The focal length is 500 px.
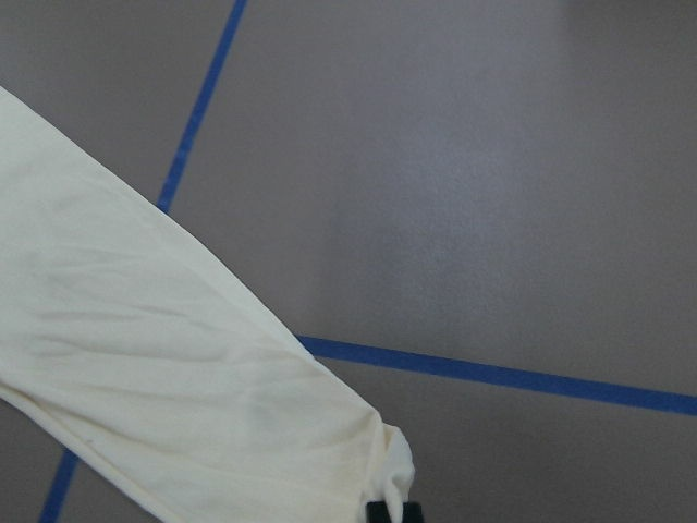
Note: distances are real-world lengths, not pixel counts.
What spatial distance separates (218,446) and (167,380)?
0.154 feet

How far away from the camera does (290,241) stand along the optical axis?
0.31 m

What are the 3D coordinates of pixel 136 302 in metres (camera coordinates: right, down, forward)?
(-0.126, 0.025, 0.298)

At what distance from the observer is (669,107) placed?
0.33 metres

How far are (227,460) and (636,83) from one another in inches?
13.85

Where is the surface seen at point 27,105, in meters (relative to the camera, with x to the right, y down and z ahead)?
(-0.239, -0.115, 0.373)

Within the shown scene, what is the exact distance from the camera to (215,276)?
0.996ft

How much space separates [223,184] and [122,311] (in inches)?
3.97

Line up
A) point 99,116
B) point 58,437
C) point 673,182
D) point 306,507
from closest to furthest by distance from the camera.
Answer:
1. point 306,507
2. point 58,437
3. point 673,182
4. point 99,116

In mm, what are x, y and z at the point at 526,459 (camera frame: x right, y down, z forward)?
(89, 100, 253)

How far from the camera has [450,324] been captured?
0.929 feet

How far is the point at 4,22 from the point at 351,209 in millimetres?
342

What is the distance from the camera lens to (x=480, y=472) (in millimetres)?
252

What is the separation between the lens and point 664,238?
295 millimetres

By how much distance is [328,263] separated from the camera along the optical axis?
0.30 meters

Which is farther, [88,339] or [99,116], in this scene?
[99,116]

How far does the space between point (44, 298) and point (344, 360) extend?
18.6 cm

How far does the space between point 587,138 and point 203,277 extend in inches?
10.22

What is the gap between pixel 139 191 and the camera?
1.096 ft

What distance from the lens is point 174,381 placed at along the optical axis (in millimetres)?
276

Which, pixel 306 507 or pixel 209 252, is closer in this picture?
pixel 306 507

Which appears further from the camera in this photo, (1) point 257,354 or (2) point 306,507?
(1) point 257,354

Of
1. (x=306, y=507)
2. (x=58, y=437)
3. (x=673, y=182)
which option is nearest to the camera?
(x=306, y=507)
